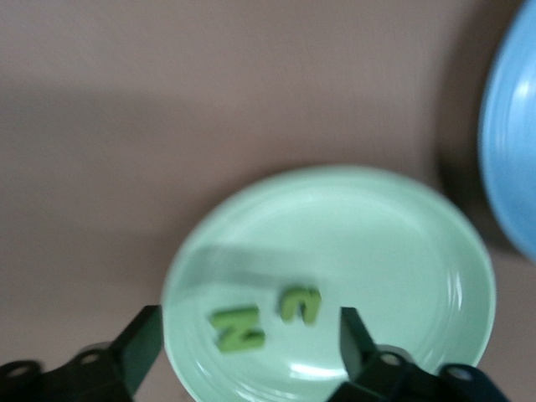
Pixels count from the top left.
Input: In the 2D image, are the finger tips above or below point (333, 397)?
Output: In the 2D image, the finger tips are above point (333, 397).
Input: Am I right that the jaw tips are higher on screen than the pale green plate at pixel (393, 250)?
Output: No.
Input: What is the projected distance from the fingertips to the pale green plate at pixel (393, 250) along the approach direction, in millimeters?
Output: Along the tool axis, the pale green plate at pixel (393, 250) sits beyond the tool tip by 37 millimeters.
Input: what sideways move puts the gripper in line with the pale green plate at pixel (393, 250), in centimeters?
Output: The side offset from the fingertips to the pale green plate at pixel (393, 250) works out to 8.5 centimeters right.
